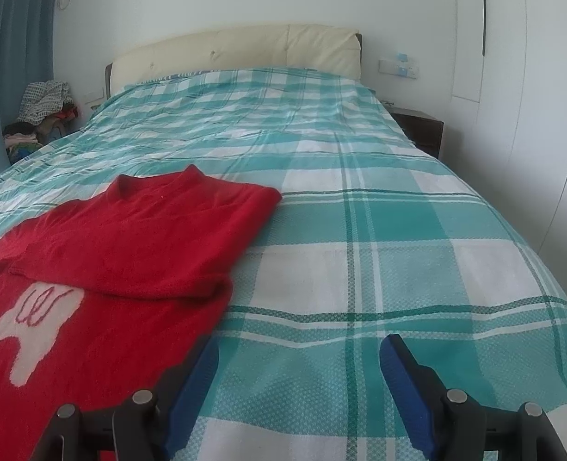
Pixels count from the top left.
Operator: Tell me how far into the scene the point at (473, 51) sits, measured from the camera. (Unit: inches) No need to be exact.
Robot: 45 in
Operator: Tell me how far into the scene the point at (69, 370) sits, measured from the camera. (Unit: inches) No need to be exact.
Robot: 6 in
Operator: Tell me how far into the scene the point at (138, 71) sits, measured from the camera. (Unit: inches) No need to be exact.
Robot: 59 in
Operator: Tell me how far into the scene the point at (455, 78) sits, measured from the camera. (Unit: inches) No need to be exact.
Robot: 57 in
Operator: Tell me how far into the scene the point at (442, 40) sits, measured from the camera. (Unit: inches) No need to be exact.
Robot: 53 in
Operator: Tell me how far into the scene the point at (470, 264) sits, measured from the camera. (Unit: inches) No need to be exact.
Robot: 8 in
